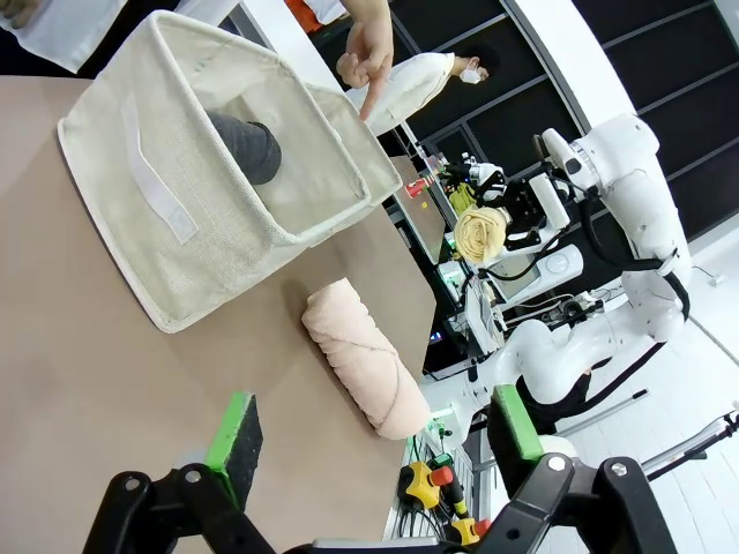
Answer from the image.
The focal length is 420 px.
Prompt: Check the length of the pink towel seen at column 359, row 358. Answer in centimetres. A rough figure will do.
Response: 21 cm end to end.

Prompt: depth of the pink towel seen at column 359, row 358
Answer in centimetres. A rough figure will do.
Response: The depth is 48 cm.

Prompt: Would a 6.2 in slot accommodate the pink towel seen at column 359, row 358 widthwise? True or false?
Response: true

